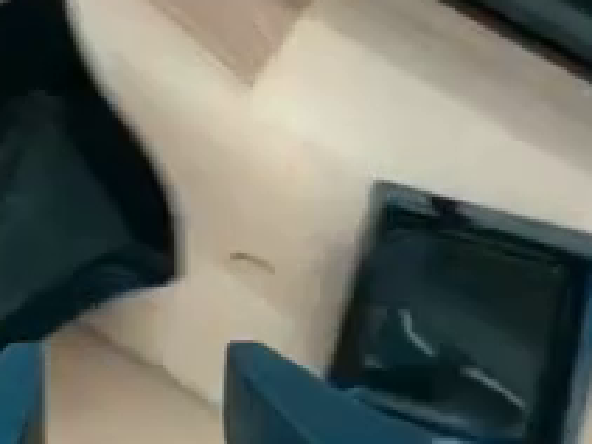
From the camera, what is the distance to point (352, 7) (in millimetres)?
270

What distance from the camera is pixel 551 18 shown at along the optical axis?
25.9 cm

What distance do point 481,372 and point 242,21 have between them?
0.378 ft

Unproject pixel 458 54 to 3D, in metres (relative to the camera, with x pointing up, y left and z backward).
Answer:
(0.046, -0.042, -0.269)

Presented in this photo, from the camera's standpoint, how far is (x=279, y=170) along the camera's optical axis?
0.863 ft

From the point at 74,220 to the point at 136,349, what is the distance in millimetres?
41

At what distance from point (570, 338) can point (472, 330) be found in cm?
2.3

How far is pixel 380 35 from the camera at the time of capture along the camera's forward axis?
26.9cm

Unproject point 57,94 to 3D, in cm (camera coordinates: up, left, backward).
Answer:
(3.6, 6.7, -25.3)

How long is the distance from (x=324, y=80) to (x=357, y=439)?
0.19 meters

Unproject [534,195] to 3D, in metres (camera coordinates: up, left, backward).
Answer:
(0.007, -0.061, -0.265)

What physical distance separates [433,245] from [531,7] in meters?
0.07

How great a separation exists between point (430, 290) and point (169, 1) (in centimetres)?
10.9

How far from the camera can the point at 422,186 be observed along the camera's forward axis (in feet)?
0.87

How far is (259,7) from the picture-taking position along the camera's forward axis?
0.882 feet

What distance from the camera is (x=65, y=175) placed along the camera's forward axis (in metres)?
0.26

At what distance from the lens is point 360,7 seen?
0.886 ft

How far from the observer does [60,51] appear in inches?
9.30
